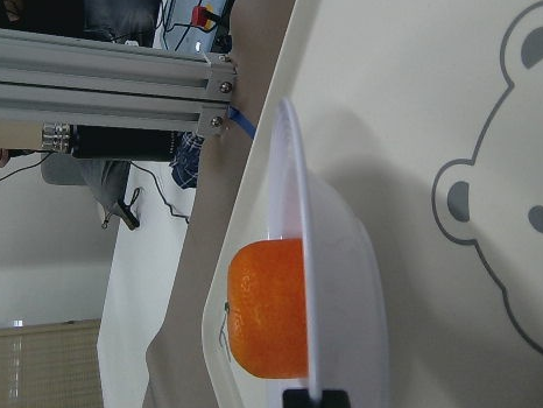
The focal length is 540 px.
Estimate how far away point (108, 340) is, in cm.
141.0
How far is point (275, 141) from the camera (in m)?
0.338
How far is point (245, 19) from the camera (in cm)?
44.5
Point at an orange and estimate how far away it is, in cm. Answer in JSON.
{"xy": [269, 310], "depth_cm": 21.5}
